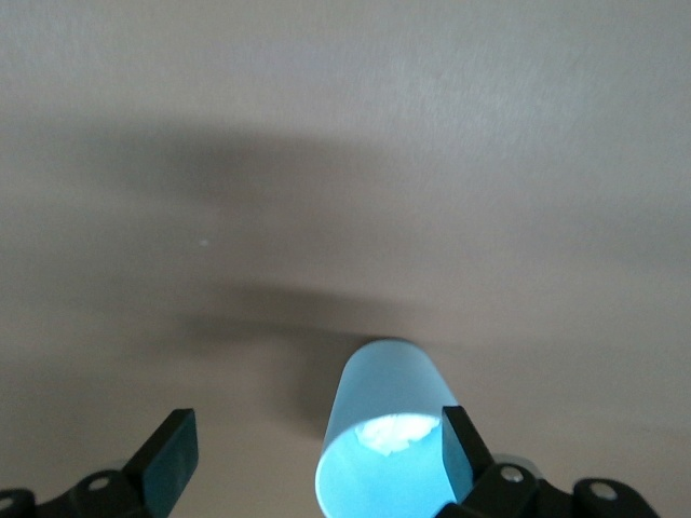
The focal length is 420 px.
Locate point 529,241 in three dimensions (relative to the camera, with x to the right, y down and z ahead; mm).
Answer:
(99, -11, 226)

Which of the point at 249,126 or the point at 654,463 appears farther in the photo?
the point at 654,463

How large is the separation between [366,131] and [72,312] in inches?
7.75

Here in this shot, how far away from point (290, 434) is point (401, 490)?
0.082 metres

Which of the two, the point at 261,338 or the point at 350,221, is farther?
the point at 261,338

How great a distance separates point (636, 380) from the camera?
253 millimetres

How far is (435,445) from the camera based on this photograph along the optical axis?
0.229 meters

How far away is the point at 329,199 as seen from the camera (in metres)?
0.220

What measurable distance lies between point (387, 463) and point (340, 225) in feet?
0.445

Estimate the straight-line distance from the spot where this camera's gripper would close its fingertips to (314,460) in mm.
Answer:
131

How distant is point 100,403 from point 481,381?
237mm

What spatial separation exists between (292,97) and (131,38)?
8.1cm

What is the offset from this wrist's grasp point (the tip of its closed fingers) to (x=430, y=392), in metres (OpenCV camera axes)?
(0.048, 0.000, 0.024)

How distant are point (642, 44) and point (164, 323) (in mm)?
287

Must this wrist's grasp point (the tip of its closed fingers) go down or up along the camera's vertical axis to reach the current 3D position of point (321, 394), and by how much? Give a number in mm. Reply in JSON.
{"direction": "down", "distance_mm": 23}

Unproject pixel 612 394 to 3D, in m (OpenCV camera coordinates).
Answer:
(0.164, 0.083, 0.256)

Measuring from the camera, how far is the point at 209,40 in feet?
0.647

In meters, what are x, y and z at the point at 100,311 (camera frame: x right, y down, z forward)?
(-0.144, 0.029, 0.241)

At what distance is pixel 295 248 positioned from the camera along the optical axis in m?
0.228

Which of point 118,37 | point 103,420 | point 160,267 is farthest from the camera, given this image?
point 103,420

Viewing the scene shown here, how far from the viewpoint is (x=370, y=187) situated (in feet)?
0.715

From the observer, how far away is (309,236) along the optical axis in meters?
0.226

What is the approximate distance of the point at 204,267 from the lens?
0.232 meters

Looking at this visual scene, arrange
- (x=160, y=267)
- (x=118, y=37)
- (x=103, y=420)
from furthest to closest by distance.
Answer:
(x=103, y=420), (x=160, y=267), (x=118, y=37)

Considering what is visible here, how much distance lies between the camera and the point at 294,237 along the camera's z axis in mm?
226

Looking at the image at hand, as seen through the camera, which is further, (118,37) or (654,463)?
(654,463)

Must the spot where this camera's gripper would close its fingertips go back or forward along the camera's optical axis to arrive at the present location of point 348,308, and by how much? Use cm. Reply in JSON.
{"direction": "forward", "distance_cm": 7.5}
